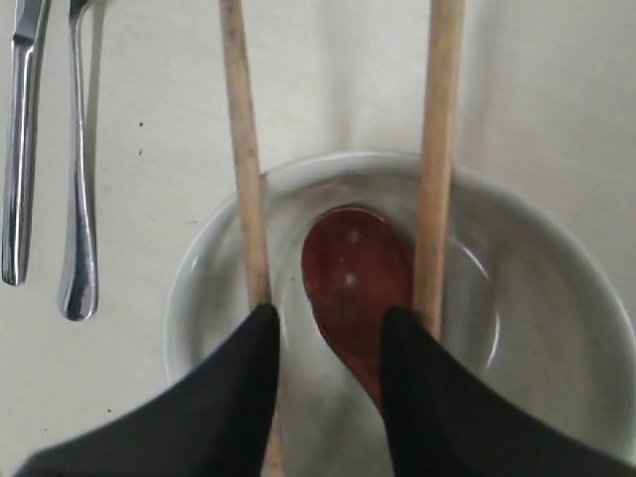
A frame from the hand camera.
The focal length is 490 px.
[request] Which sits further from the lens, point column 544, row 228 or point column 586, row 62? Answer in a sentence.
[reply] For point column 586, row 62 versus point column 544, row 228, the deeper object is point column 586, row 62.
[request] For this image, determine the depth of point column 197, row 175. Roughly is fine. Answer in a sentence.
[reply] From the look of it, point column 197, row 175 is 196 millimeters from the camera.
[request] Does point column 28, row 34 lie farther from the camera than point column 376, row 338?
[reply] yes
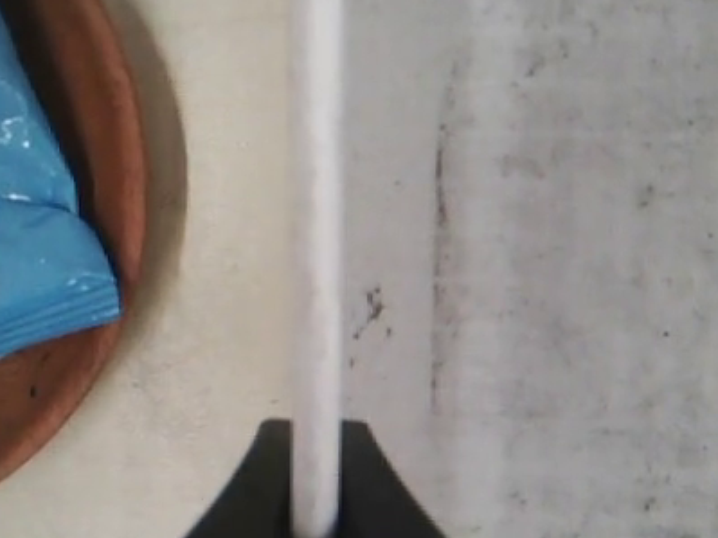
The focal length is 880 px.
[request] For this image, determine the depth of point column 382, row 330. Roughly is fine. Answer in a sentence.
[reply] From the look of it, point column 382, row 330 is 181 millimeters from the camera.
